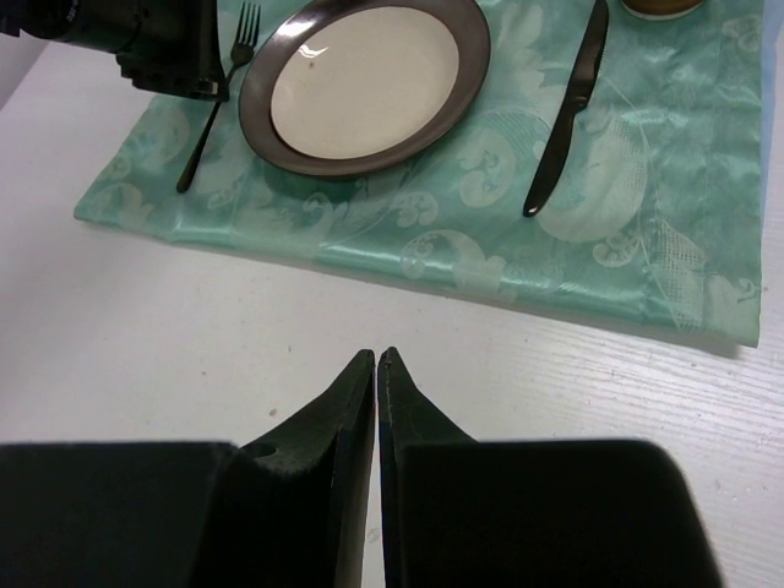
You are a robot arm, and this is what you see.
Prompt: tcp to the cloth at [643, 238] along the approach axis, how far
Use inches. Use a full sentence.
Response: To be level with the cloth at [643, 238], the gripper must still advance 5.6in.

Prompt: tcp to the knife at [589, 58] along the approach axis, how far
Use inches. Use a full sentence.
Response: To be level with the knife at [589, 58], the gripper must still advance 12.0in.

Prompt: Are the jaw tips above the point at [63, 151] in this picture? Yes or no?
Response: No.

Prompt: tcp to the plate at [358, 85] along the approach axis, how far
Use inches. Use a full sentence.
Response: To be level with the plate at [358, 85], the gripper must still advance 13.3in.

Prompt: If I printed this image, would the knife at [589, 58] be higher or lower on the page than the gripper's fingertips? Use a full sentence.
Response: In the image, the knife at [589, 58] appears higher than the gripper's fingertips.

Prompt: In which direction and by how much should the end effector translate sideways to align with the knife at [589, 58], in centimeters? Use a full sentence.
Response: Taken left-right from the claw, the knife at [589, 58] is located 16.0cm to the right.

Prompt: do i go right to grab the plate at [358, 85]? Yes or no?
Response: No

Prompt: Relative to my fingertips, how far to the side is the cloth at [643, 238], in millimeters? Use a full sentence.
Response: Relative to the jaws, the side-to-side position of the cloth at [643, 238] is 164mm to the right.

